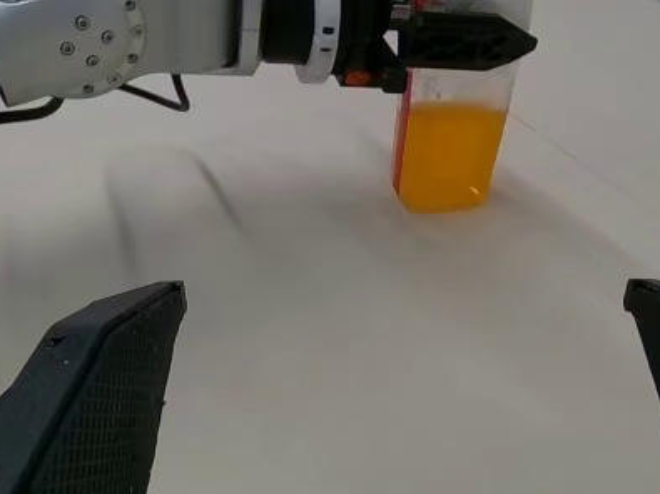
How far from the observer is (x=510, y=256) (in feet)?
1.158

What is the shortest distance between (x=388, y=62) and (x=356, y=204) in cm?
8.7

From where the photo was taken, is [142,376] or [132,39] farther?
[132,39]

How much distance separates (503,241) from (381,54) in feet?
0.398

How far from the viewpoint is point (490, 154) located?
380 millimetres

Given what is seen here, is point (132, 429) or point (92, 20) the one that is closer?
point (132, 429)

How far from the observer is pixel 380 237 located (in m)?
0.361

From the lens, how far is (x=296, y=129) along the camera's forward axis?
1.538 feet

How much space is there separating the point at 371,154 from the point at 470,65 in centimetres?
11.5

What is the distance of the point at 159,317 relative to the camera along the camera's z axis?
92 millimetres

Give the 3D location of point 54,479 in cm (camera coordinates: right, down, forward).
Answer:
(-2.5, 2.2, 6.1)

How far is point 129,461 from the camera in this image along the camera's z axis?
0.257ft

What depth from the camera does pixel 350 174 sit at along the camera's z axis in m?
0.418

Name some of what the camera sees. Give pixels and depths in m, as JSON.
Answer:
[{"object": "bottle", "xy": [451, 151], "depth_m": 0.374}]

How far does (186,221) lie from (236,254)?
0.144 ft

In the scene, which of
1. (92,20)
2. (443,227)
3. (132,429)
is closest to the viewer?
(132,429)

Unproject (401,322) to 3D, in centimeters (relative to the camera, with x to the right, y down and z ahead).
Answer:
(3.4, 3.5, 30.7)

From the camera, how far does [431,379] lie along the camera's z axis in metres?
0.278
